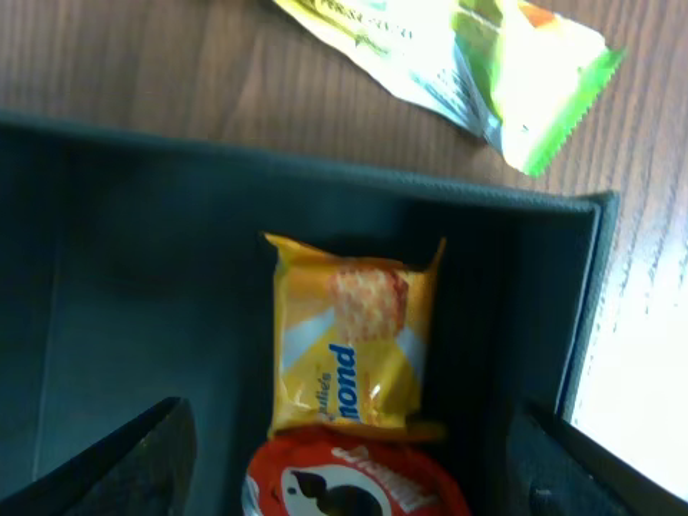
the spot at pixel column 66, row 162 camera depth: 18.9cm.
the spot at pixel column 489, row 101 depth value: 14.2cm.
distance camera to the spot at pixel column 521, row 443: 8.9cm.
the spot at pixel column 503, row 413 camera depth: 14.3cm.
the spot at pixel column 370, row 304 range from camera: 14.9cm.
